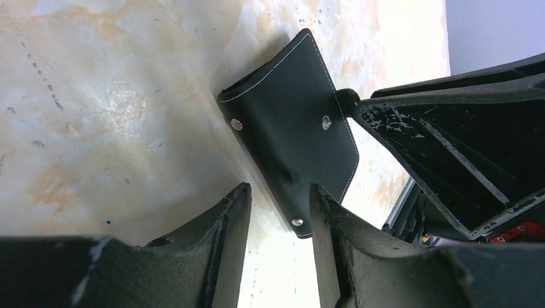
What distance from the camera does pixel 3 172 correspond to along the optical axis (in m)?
0.084

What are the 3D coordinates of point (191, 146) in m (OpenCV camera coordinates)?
(-0.040, -0.003, 0.129)

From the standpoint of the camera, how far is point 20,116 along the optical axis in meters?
0.086

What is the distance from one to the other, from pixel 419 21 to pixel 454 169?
0.287 meters

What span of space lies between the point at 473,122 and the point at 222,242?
0.110m

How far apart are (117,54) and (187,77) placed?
29mm

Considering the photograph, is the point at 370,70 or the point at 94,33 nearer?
the point at 94,33

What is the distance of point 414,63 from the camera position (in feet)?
1.096

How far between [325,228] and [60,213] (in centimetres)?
9.1

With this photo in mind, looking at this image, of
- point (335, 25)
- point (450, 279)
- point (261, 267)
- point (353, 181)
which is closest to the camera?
point (450, 279)

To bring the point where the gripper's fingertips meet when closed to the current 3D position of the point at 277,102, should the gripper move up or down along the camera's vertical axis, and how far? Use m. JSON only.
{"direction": "up", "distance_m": 0.046}

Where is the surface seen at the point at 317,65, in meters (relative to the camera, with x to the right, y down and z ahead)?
(0.025, -0.053, 0.167)

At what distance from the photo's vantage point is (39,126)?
0.089 meters

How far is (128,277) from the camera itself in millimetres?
37

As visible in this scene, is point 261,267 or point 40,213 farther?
point 261,267

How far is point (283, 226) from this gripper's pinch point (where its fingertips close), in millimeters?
42

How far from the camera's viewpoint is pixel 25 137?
0.286 ft

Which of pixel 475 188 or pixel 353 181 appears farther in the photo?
pixel 353 181

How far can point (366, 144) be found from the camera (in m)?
0.257

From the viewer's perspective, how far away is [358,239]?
0.075 meters

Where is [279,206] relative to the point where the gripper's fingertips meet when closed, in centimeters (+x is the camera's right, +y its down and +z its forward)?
(0.1, 1.2, 1.8)

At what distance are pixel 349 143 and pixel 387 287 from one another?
0.156 m

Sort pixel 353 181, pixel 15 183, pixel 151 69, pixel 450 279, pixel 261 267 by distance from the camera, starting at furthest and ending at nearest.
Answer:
pixel 353 181
pixel 261 267
pixel 151 69
pixel 15 183
pixel 450 279

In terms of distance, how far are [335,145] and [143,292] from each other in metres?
0.159

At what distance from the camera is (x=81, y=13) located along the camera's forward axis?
0.312 feet

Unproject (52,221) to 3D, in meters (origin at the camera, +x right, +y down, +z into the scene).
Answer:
(-0.076, 0.023, 0.093)

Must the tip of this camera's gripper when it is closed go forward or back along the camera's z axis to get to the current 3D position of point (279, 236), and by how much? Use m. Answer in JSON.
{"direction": "forward", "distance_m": 0.029}
